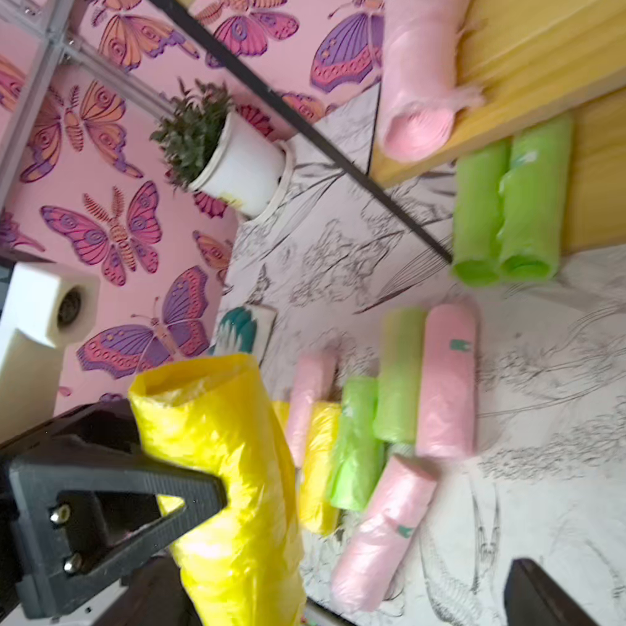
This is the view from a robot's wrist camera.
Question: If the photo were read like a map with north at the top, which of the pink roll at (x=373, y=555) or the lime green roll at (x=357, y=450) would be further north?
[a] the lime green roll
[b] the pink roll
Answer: [a]

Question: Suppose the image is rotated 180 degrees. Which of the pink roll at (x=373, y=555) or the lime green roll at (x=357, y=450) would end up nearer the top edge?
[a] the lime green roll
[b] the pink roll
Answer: [b]

